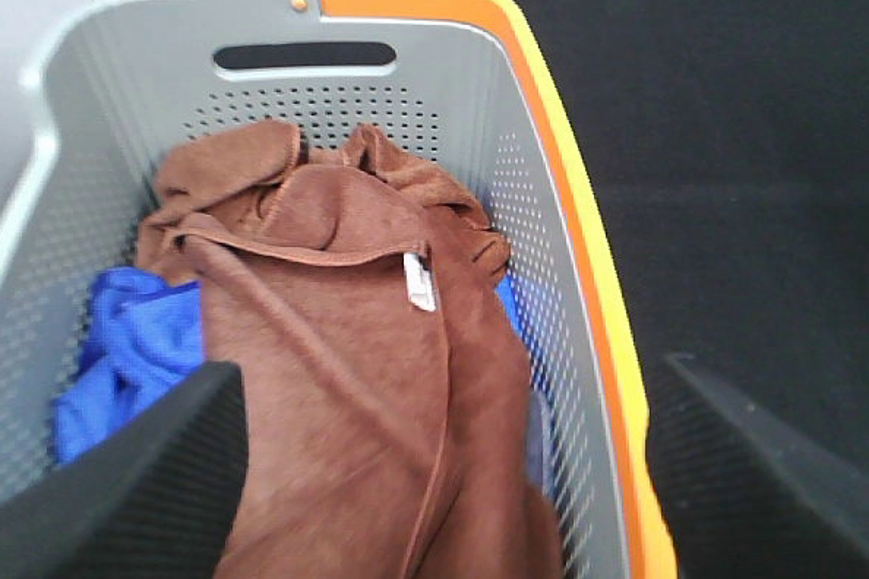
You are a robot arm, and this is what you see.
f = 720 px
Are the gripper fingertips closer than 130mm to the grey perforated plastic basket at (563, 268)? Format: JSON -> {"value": false}
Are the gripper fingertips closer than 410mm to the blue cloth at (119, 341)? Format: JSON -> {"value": true}
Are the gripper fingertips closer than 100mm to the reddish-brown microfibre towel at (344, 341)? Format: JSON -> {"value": false}
